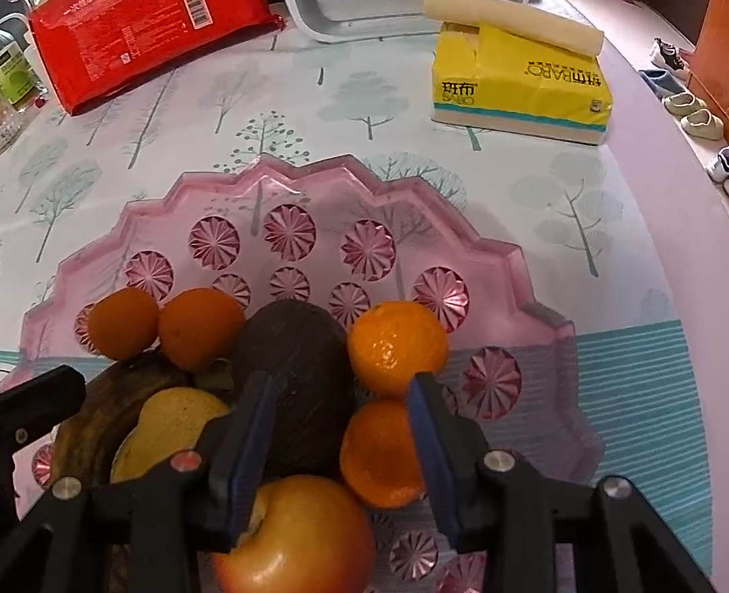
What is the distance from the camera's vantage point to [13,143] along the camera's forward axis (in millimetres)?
415

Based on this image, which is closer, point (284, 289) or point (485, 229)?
point (284, 289)

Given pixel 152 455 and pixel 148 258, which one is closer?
pixel 152 455

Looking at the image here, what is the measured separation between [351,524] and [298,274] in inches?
5.01

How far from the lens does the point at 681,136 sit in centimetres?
26.4

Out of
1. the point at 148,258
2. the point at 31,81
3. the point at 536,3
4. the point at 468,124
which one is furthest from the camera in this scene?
the point at 31,81

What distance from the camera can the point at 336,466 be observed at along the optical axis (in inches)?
6.49

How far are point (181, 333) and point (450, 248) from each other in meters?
0.127

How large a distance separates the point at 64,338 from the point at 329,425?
154 mm

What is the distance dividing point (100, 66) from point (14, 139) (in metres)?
0.232

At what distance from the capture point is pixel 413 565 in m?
0.144

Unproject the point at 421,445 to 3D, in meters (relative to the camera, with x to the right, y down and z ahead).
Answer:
(0.015, 0.039, 0.101)

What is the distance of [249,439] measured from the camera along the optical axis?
9.0cm

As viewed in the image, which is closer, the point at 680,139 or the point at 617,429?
the point at 617,429

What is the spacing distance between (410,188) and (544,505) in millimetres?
141

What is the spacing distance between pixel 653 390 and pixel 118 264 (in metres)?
0.306

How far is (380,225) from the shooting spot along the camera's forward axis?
7.49 inches

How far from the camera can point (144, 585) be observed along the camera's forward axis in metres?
0.045

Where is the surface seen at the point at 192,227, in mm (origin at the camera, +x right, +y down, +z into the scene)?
(-93, -37, 206)

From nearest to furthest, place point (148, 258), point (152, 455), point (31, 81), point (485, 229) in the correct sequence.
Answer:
point (152, 455)
point (148, 258)
point (485, 229)
point (31, 81)

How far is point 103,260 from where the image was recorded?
0.634ft

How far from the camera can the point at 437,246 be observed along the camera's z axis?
0.177 metres

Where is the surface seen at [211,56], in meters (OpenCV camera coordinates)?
(-0.178, -0.283, 0.401)
